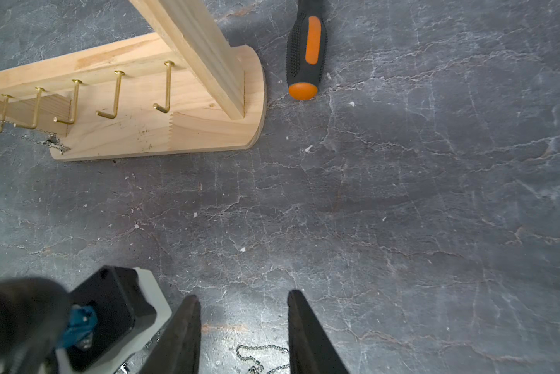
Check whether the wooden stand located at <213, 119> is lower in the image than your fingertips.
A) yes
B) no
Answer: B
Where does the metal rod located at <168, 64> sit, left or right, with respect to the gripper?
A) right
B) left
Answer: B
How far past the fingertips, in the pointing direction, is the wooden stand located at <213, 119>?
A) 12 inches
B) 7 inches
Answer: B
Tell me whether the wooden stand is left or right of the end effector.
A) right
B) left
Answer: B
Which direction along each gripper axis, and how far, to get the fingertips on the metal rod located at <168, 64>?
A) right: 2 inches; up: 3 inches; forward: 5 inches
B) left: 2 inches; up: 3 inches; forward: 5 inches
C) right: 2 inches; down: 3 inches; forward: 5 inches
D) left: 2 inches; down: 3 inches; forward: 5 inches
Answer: B
